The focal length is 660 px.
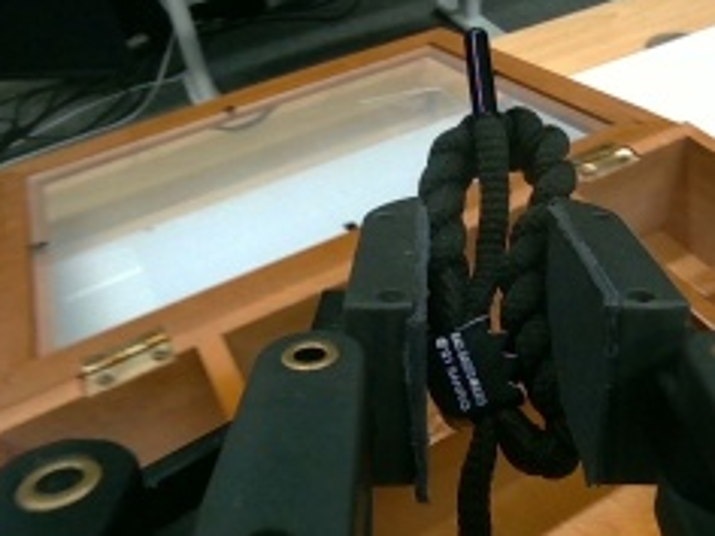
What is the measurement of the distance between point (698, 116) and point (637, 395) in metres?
0.315

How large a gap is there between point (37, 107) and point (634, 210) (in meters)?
1.924

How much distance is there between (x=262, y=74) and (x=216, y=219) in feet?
5.274

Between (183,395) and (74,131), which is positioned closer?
(183,395)

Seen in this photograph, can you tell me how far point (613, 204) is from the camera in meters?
0.242

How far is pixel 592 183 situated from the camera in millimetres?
231

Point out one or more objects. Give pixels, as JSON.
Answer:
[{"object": "coiled black cord", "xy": [492, 271]}]

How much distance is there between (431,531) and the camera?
0.194 m

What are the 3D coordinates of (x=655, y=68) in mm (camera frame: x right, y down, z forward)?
(177, -119, 373)

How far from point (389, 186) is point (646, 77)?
0.178m

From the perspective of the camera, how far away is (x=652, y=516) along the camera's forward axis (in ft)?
0.614

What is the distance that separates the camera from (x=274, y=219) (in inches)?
12.03

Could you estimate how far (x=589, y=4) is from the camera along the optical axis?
182.3cm

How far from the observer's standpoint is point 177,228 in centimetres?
30.9

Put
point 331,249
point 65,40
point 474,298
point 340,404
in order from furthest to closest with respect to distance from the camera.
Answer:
point 65,40, point 331,249, point 474,298, point 340,404

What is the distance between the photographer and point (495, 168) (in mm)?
100

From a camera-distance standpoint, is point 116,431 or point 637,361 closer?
point 637,361

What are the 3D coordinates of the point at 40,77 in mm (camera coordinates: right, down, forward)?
(-779, -474, 1752)
